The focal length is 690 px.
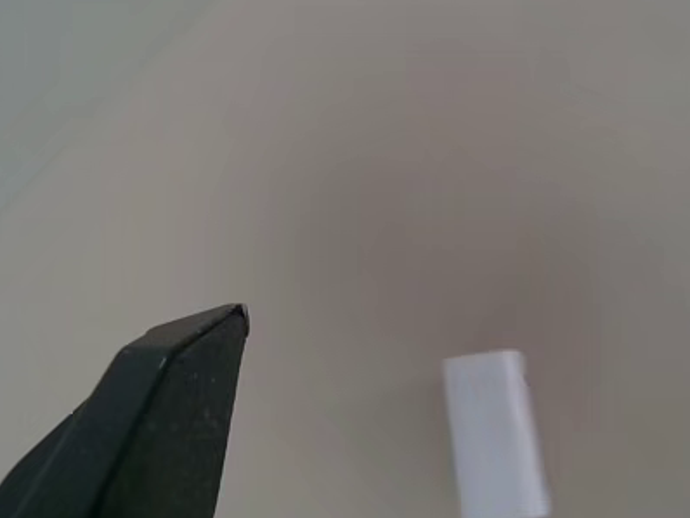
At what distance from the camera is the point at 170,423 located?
0.241 ft

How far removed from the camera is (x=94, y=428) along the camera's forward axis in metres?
0.07

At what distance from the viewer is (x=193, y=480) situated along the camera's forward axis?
80 millimetres

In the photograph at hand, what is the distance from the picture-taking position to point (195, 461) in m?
0.08

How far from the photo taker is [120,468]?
0.06m

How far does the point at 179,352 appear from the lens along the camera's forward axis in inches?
3.10

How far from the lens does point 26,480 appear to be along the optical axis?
63mm

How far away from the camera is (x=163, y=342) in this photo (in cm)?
8.1
